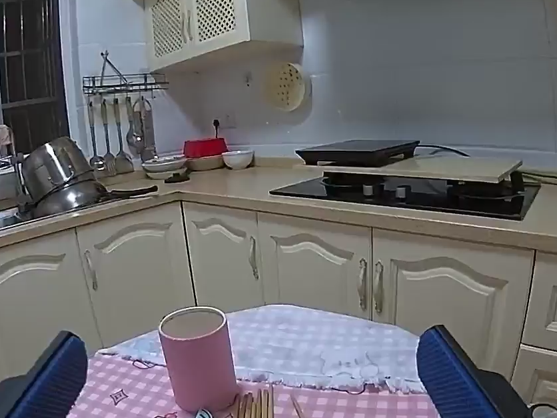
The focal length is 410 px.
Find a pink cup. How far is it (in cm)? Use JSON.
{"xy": [196, 345], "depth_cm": 44.1}
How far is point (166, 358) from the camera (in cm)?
46.3
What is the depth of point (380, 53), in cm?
146.0
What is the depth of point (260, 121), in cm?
200.6
